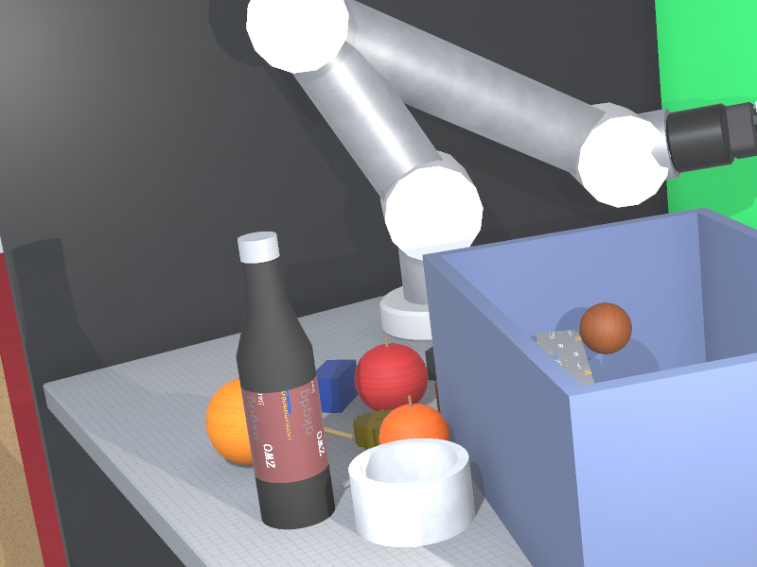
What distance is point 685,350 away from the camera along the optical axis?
1194mm

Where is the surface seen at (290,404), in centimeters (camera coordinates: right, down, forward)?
(-6.7, 9.3, 101.4)

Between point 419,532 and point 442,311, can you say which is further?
point 442,311

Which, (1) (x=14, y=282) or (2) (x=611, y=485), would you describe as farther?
(1) (x=14, y=282)

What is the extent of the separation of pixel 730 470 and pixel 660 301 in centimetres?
38.3

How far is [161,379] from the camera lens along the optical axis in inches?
56.58

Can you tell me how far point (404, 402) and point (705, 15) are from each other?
73.9 centimetres

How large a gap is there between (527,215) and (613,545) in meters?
0.95

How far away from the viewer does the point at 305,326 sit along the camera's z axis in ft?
5.12

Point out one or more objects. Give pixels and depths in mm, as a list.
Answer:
- bottle [280, 396]: 1010 mm

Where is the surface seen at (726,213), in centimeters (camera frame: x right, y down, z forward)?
(45.2, -9.2, 172.0)

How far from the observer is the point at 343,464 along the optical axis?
3.779ft

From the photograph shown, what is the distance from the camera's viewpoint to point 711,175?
1730 mm

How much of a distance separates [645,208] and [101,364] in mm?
771

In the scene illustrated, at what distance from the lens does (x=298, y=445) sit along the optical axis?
1.02 metres

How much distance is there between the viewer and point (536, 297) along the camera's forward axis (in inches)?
45.41

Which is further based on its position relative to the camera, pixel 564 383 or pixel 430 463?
pixel 430 463

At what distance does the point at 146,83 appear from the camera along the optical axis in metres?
1.46
